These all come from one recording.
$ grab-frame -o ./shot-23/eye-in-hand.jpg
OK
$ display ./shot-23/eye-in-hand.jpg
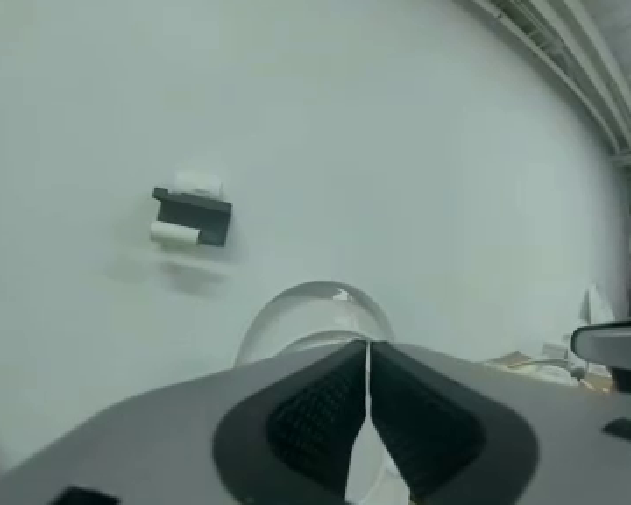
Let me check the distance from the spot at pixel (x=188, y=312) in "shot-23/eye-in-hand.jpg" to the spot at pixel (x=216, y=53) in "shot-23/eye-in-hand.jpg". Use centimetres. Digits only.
68.4
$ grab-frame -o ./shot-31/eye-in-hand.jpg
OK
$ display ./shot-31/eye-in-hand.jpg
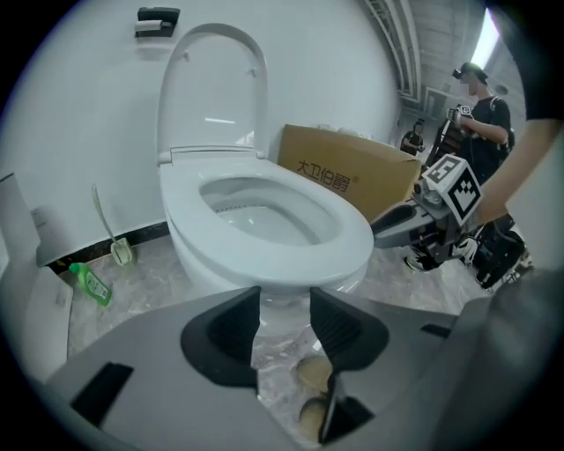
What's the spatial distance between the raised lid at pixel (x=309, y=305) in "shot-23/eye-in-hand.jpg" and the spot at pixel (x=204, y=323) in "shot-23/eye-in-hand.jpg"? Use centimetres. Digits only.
28.8
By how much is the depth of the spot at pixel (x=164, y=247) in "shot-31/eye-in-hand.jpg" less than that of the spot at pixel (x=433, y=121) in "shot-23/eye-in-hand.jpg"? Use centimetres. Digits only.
28.7
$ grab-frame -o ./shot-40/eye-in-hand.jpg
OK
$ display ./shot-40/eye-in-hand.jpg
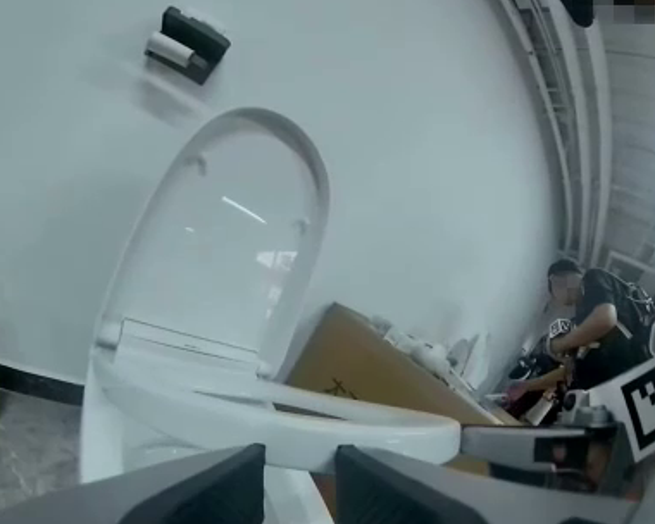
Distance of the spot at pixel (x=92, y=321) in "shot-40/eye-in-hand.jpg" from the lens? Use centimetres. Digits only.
53.5
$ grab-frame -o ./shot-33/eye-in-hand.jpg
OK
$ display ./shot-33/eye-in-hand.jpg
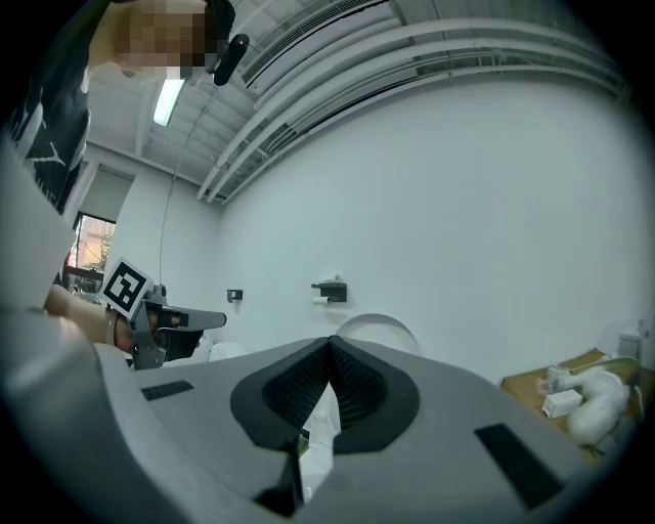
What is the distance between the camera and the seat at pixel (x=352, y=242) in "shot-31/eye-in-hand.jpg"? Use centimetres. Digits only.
14.6
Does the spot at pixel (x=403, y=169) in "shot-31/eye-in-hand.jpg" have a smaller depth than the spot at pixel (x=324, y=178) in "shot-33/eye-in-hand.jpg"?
Yes.
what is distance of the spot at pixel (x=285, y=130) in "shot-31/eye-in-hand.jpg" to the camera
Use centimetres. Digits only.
77.2
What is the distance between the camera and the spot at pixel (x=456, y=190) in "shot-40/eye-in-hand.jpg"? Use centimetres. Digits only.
124.9
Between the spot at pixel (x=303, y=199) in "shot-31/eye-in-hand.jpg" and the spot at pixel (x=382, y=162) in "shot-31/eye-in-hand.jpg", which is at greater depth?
spot at pixel (x=382, y=162) in "shot-31/eye-in-hand.jpg"
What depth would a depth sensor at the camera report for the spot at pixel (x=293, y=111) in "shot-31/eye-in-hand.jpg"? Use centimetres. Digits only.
75.1
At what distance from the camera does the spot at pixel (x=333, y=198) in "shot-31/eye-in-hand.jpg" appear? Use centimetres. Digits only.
24.2
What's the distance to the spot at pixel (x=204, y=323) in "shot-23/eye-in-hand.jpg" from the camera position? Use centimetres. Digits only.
63.4
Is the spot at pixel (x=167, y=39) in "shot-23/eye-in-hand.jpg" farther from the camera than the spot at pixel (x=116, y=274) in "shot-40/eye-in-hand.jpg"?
Yes.
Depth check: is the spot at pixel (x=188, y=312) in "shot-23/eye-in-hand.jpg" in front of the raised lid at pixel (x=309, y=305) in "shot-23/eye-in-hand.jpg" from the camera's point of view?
No.
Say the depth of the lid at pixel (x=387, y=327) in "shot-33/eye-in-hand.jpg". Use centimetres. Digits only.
48.6
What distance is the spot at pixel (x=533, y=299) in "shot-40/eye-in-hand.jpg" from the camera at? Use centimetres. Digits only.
278.4
